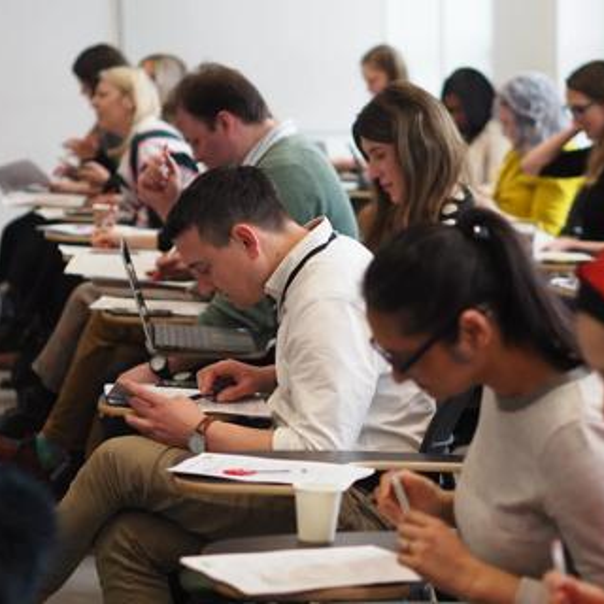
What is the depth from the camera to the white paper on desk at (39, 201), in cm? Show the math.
Edges: (1, 200), (87, 200)
True size parallel to the image plane ≈ 39.3 cm
Apparent size = 87 - 1 = 86 px
Focal length ≈ 2240 px
Depth = focal length · true size / apparent size = 2240 · 39.3 / 86 = 1023.6 cm
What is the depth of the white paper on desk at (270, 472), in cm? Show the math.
Edges: (178, 463), (364, 478)
True size parallel to the image plane ≈ 33.4 cm
Apparent size = √((364 - 178)² + (478 - 463)²) = 187 px
Depth = focal length · true size / apparent size = 2240 · 33.4 / 187 = 400.1 cm
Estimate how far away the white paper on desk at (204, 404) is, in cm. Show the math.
Edges: (101, 398), (269, 403)
True size parallel to the image plane ≈ 37.3 cm
Apparent size = √((269 - 101)² + (403 - 398)²) = 168 px
Depth = focal length · true size / apparent size = 2240 · 37.3 / 168 = 497.3 cm
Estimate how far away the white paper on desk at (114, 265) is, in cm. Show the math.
Edges: (65, 265), (155, 265)
True size parallel to the image plane ≈ 29.9 cm
Apparent size = 155 - 65 = 90 px
Depth = focal length · true size / apparent size = 2240 · 29.9 / 90 = 744.2 cm
